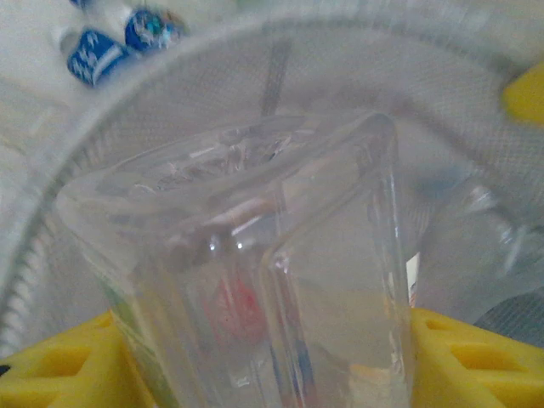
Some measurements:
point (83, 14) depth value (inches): 17
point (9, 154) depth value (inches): 15
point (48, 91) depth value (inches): 16
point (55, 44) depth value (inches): 17
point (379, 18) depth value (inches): 6
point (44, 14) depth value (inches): 17
